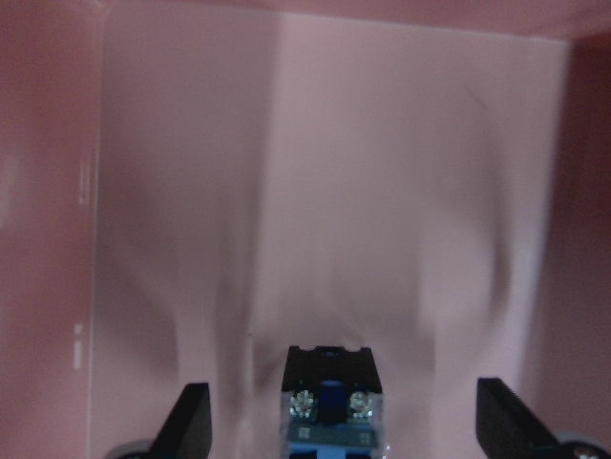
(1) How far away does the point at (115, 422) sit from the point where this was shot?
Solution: 6.5 in
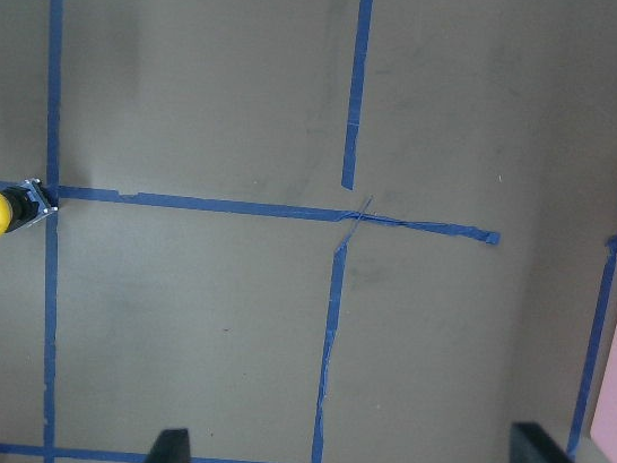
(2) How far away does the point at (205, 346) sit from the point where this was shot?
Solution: 18.0 in
